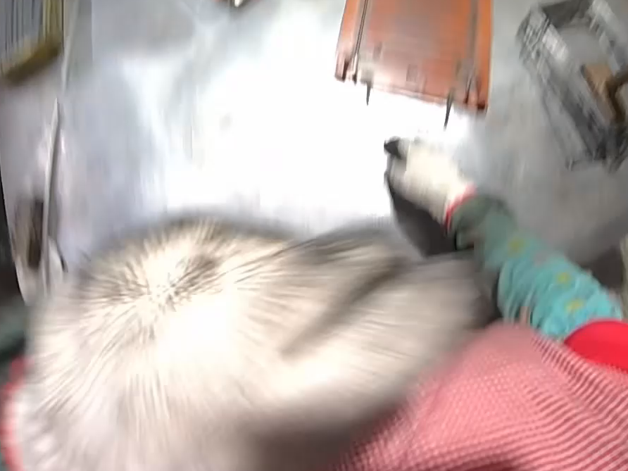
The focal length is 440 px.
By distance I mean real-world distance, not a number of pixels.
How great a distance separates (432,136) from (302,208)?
0.22m

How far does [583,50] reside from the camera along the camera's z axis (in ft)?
1.92

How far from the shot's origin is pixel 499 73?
2.015 feet

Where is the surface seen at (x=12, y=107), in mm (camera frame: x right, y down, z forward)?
(-586, -224, 662)

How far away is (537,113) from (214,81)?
52.4 cm

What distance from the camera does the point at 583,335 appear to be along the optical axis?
0.30 metres

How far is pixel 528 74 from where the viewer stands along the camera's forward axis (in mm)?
618

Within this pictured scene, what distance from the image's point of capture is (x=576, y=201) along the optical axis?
1.962 feet

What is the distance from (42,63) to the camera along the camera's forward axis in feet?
2.13

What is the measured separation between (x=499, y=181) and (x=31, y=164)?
79.3 cm

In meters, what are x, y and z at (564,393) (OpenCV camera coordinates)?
(0.142, 0.096, 0.208)

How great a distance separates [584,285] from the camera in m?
0.35

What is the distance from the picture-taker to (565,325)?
0.33 metres

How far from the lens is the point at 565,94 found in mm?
587

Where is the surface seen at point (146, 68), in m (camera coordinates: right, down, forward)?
(-0.286, -0.274, 0.655)

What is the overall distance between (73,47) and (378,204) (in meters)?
0.63

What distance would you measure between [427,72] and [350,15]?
0.515ft
